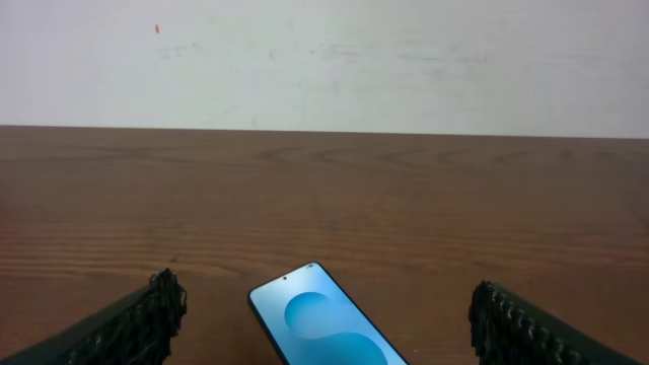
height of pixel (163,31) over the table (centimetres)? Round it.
16

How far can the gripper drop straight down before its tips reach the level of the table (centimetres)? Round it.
17

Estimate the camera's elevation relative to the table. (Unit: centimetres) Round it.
25

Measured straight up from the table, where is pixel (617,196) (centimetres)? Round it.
0

